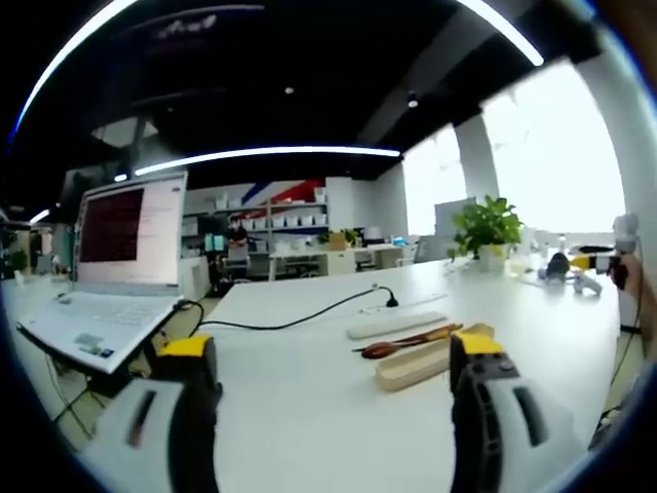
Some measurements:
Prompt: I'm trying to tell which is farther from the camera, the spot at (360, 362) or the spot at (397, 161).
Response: Comparing the spot at (397, 161) and the spot at (360, 362), the more distant object is the spot at (397, 161).

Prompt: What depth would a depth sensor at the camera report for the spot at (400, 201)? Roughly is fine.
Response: Measured from the camera, the spot at (400, 201) is 4.6 meters away.

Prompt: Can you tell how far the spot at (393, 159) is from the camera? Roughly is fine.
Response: The spot at (393, 159) sits 4.6 meters from the camera.

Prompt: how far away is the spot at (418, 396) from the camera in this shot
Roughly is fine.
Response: From the viewpoint of this photo, the spot at (418, 396) is 0.2 meters away.

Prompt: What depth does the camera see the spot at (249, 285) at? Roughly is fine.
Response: The image puts the spot at (249, 285) at a depth of 1.0 meters.

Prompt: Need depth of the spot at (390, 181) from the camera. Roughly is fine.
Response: Looking through the camera, the spot at (390, 181) is about 4.9 meters away.

